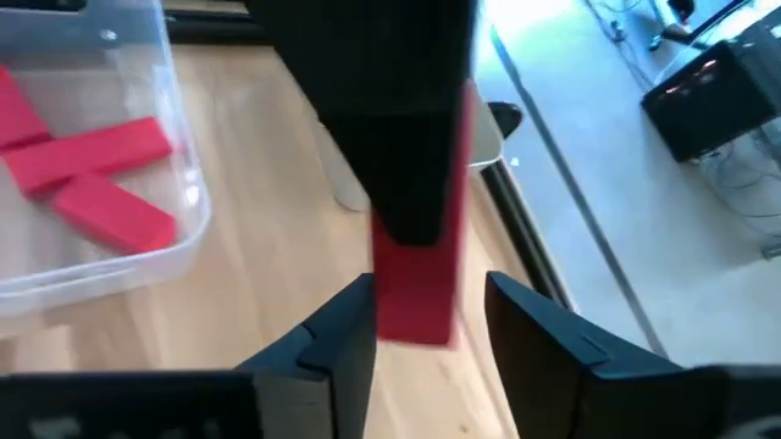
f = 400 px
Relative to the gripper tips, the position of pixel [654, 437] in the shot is lower.
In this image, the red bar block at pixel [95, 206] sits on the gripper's left.
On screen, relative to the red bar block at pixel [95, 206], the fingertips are lower.
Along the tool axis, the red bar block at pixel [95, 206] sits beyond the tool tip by 0.136 meters.
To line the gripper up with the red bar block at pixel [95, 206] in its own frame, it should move 0.200 meters left and 0.022 meters down.
